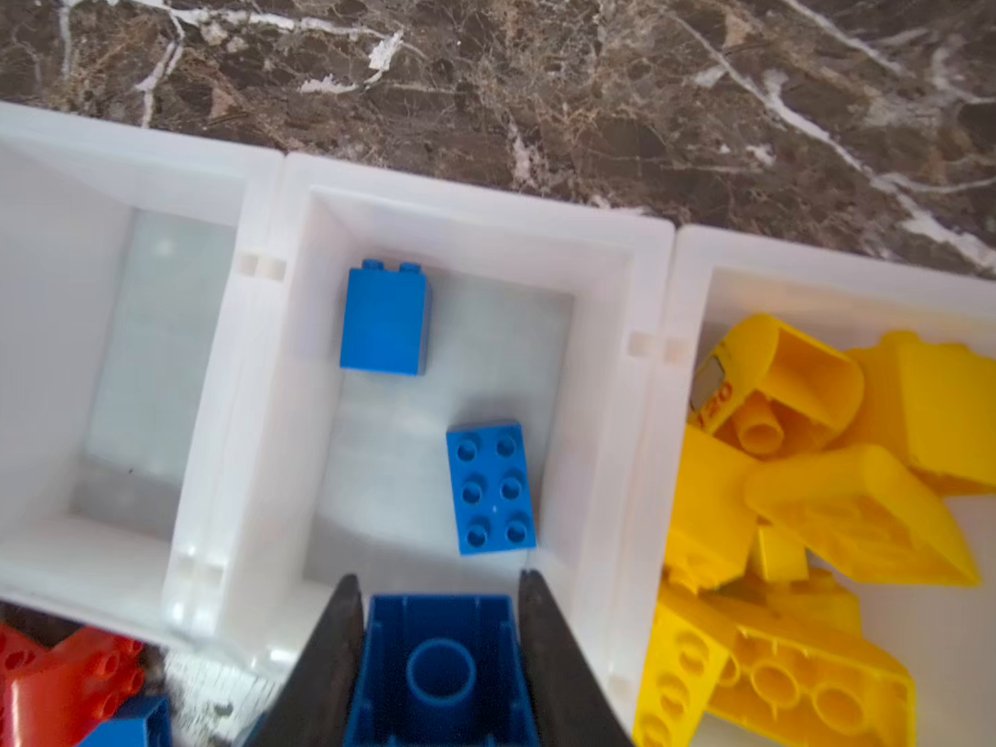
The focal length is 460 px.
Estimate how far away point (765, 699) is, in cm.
15.1
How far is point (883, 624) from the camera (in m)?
0.163
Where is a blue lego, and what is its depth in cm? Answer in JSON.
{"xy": [386, 312], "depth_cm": 18.2}
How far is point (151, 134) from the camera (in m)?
0.149
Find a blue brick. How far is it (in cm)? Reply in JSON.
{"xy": [486, 448], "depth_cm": 19.1}
